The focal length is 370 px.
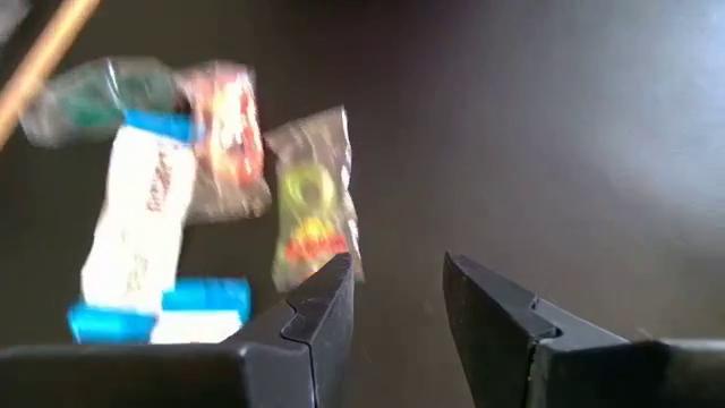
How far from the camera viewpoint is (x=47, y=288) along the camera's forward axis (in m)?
0.152

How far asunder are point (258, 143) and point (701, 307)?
0.656 ft

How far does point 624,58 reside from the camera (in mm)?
183

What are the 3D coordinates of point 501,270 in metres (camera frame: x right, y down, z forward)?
(0.056, 0.028, 0.154)

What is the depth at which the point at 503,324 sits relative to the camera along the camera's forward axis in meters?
0.068

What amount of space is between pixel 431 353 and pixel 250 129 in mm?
121

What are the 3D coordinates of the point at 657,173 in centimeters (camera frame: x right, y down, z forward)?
(13.2, -1.4, 16.6)

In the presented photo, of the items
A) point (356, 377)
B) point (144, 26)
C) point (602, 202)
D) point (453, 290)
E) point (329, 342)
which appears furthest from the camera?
point (144, 26)

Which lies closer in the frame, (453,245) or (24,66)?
(453,245)

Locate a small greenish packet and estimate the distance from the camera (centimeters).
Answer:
[308, 204], 15.8 centimeters

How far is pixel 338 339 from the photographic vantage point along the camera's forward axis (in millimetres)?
77

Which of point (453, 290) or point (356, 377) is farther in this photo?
point (356, 377)

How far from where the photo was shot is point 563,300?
0.151m

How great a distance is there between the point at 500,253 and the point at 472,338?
0.263 ft

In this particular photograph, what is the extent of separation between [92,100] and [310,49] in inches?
3.96

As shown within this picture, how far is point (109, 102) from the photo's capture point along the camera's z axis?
0.160 metres

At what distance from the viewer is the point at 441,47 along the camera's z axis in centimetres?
18.5

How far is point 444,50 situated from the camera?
0.184 meters
